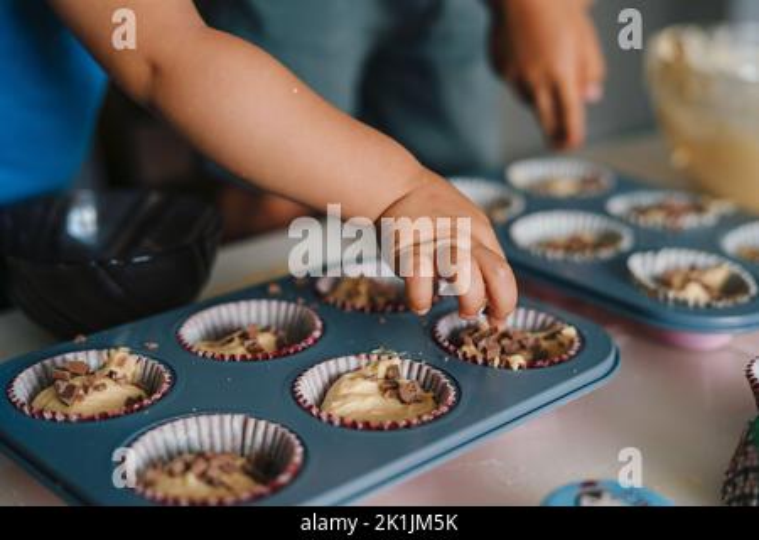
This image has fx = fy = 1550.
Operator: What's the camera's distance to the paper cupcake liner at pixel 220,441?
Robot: The distance from the camera to the paper cupcake liner at pixel 220,441 is 62.0cm.
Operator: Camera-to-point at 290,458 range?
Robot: The point at 290,458 has a depth from the camera of 59.6cm.
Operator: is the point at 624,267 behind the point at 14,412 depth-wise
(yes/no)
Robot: yes
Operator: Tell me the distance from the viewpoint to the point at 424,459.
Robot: The estimated depth of the point at 424,459 from the camera is 60.0cm.
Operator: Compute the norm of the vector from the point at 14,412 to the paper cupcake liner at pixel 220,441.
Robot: The estimated distance from the paper cupcake liner at pixel 220,441 to the point at 14,412 is 8.3cm.
